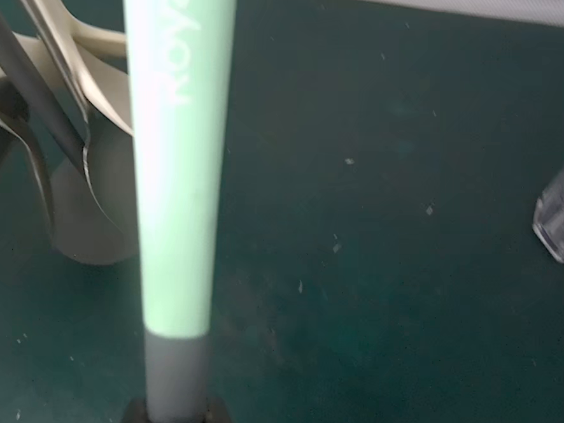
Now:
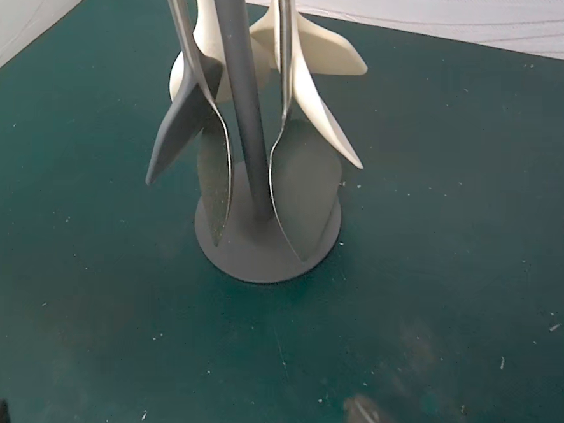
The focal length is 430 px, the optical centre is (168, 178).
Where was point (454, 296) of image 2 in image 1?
[265, 238]
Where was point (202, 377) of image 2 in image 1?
[67, 364]
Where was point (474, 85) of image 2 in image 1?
[279, 31]
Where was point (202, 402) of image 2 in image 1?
[69, 387]
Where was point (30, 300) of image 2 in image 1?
out of view
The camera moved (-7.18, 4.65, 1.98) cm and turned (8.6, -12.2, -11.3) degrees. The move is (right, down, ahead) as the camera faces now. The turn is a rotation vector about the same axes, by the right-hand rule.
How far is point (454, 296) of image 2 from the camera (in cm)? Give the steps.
Same point in image 1: (265, 238)
Lens distortion: small, but non-square pixels can throw off triangulation
Depth ≈ 33.8 cm
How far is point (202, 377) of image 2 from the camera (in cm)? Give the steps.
Same point in image 1: (67, 364)
Lens distortion: small, but non-square pixels can throw off triangulation
Depth ≈ 34.7 cm
